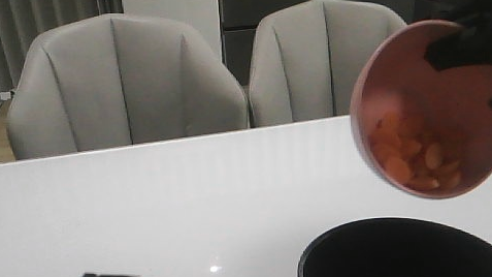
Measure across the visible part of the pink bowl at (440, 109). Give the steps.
Physical size ≈ 12.9 cm
Edges: (374, 54), (491, 171)
Size in the image = √((491 - 374)² + (171 - 54)²) = 165 px
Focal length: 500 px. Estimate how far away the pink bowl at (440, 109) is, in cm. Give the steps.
Depth = focal length × physical size / size in the image = 500 × 12.9 / 165 = 39.1 cm
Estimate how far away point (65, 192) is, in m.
0.732
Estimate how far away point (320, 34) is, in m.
1.235
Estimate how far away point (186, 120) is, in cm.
114.5
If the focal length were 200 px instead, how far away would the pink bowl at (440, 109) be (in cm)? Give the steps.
Depth = focal length × physical size / size in the image = 200 × 12.9 / 165 = 15.6 cm
